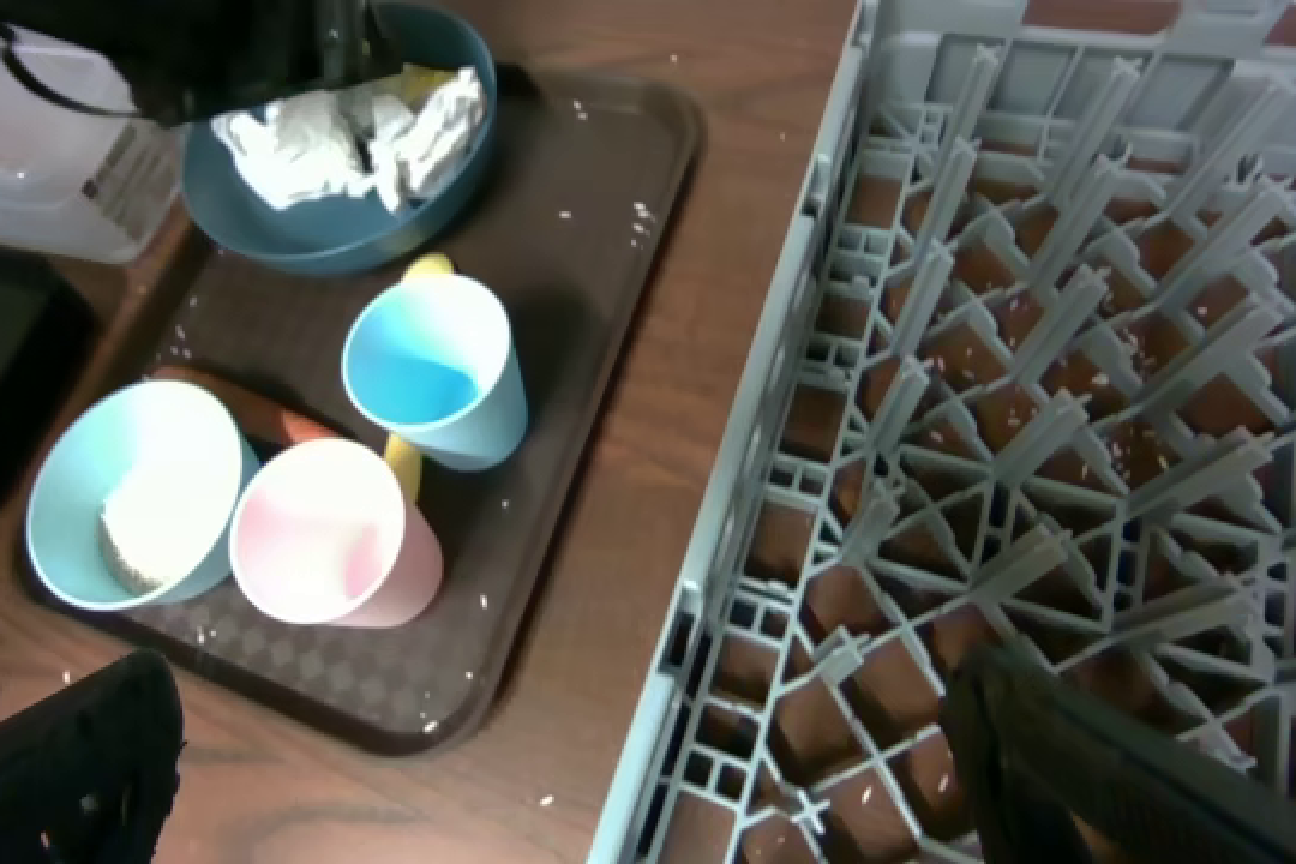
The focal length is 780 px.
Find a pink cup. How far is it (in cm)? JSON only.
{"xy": [332, 541], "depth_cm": 37.8}
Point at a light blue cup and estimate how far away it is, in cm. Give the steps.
Position in the image: (157, 428)
Opposite edges: (109, 610), (170, 382)
Size in the image = √((170 - 109)² + (610 - 382)²) = 236 px
Physical size ≈ 11.9 cm
Depth = focal length · physical size / size in the image = 780 · 11.9 / 236 = 39.3 cm
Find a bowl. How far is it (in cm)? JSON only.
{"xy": [339, 250], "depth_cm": 43.1}
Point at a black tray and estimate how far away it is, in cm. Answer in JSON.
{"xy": [392, 687], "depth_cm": 37.0}
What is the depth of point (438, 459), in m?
0.389
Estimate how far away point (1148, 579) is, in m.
0.316
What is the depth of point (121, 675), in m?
0.087
